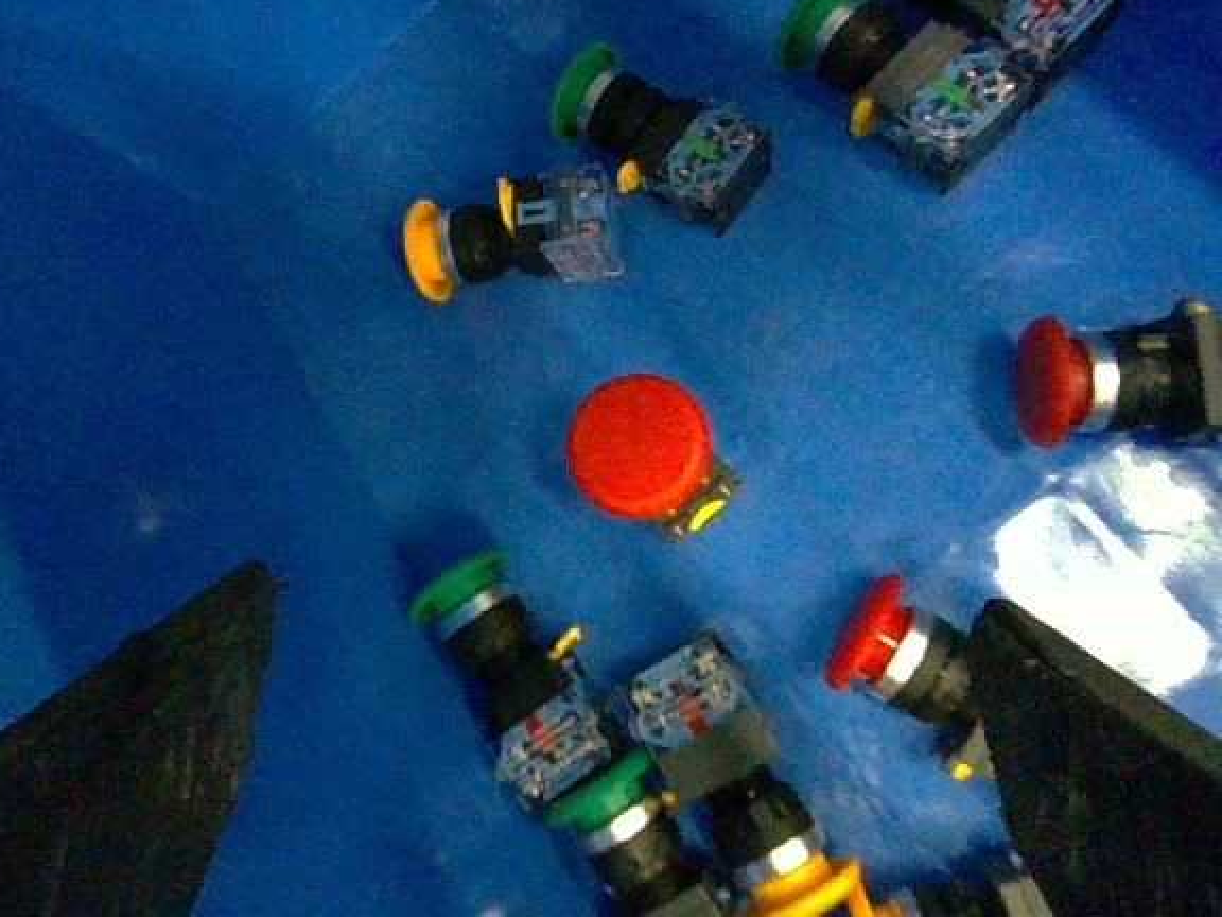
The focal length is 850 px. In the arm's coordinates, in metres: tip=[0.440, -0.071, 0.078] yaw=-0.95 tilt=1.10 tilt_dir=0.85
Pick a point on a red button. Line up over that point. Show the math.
Red button: at (639, 440)
Where the gripper would land: (816, 781)
Offset right in the image ≈ -0.021 m
Offset up in the image ≈ 0.069 m
Image right, in the arm's axes = (cos(yaw), sin(yaw)) = (cos(-0.95), sin(-0.95)) = (0.582, -0.813)
Image up, in the arm's axes = (-sin(yaw), cos(yaw)) = (0.813, 0.582)
Move = offset right · image right + offset up · image up = -0.021 · (0.582, -0.813) + 0.069 · (0.813, 0.582) = (0.044, 0.057) m
Goal = tip + move = (0.440, -0.071) + (0.044, 0.057) = (0.484, -0.014) m
Distance to move = √(0.044² + 0.057²) = 0.072 m
Lined up already (within 0.02 m)? 0.072 ≥ 0.02, so no
